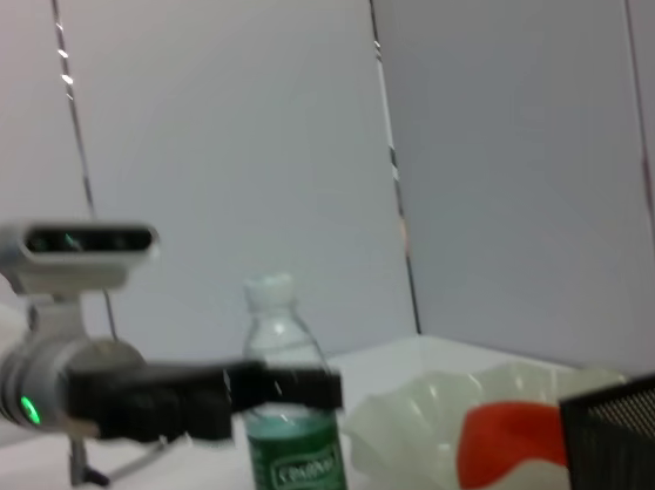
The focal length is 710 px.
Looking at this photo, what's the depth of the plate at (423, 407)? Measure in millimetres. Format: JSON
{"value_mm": 574}
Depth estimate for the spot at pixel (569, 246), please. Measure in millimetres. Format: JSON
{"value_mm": 731}
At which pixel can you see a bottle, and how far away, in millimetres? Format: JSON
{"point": [288, 427], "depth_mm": 431}
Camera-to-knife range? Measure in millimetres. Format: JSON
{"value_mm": null}
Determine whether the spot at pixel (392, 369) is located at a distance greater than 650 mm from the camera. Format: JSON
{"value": true}
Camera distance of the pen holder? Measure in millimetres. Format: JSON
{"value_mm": 290}
